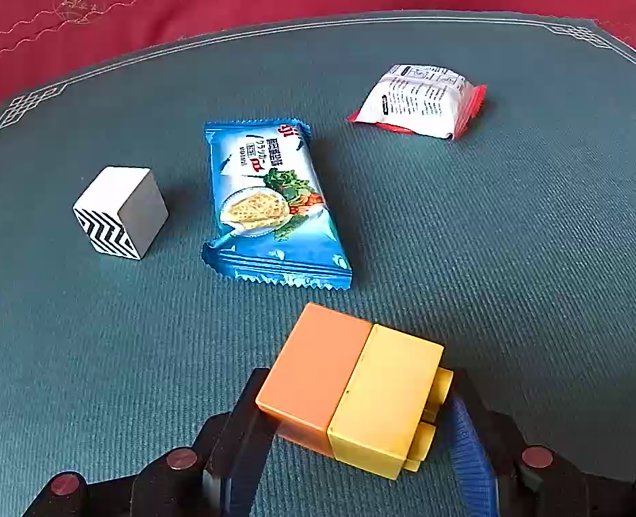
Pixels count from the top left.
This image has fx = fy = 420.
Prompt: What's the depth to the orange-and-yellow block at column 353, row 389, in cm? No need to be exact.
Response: Somewhere near 10 cm.

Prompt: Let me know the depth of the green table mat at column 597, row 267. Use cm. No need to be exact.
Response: 16 cm from the camera.

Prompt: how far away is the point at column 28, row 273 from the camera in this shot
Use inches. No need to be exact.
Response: It's about 7 in away.

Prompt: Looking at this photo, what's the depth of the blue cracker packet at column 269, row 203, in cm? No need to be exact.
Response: Roughly 17 cm from the viewpoint.

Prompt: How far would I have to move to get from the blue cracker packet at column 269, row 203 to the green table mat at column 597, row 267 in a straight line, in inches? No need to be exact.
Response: I get 6 in.

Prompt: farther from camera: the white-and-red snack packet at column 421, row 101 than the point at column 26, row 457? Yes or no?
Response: yes

